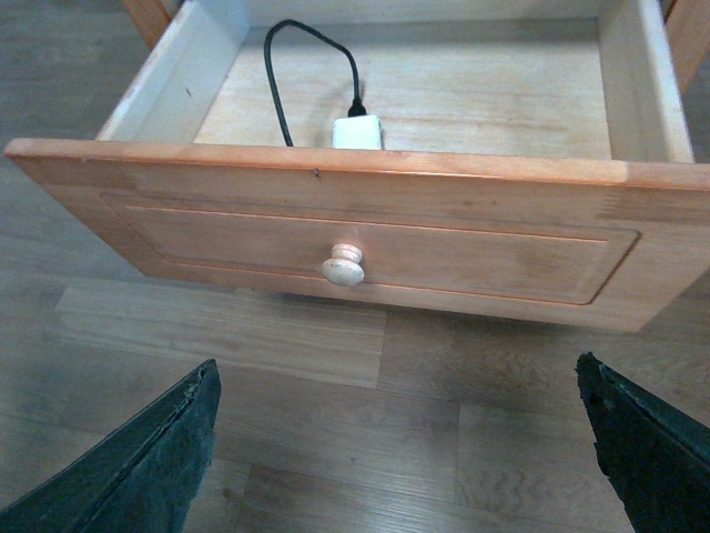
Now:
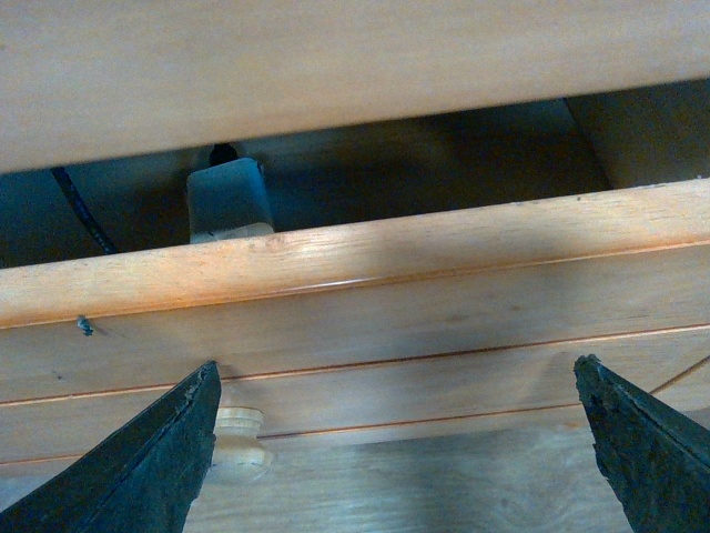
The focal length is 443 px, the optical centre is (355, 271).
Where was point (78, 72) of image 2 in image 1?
out of view
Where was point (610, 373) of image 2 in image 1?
on the gripper
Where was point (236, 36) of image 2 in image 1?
out of view
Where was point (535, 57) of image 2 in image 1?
out of view
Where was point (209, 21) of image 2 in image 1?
out of view
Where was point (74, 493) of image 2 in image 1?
on the gripper
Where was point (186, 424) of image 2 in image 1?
on the gripper
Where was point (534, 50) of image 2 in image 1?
out of view
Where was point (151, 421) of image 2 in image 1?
on the gripper
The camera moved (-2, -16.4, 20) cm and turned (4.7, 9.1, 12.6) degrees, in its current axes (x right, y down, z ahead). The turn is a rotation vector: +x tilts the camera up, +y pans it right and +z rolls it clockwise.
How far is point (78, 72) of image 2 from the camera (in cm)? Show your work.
Match in image 1: out of view, so can't triangulate
Estimated depth ≈ 8.5 cm
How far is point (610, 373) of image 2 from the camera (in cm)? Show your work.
Match in image 1: it moves with the camera, so can't triangulate
Estimated depth ≈ 8.7 cm
